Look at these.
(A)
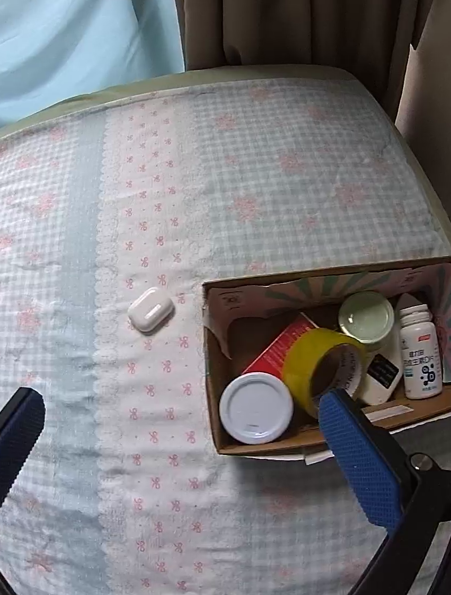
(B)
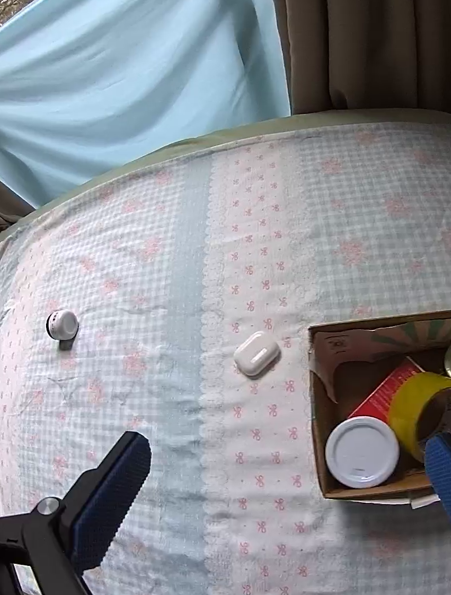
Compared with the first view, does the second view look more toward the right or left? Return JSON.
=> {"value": "left"}
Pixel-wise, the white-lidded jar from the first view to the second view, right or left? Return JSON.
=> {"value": "right"}
